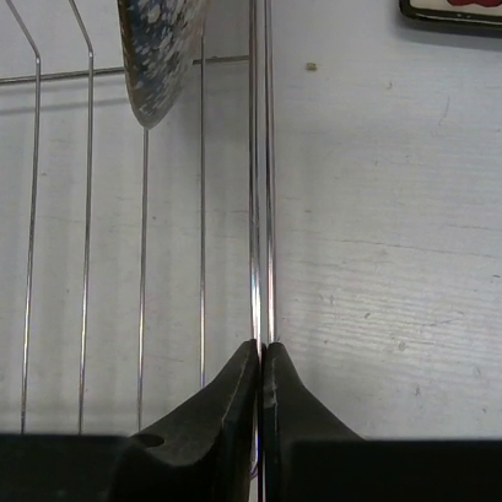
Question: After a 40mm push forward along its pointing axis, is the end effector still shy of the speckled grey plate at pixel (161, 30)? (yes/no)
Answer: yes

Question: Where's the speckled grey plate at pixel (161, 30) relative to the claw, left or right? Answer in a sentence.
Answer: With respect to the fingers, the speckled grey plate at pixel (161, 30) is located on the left.

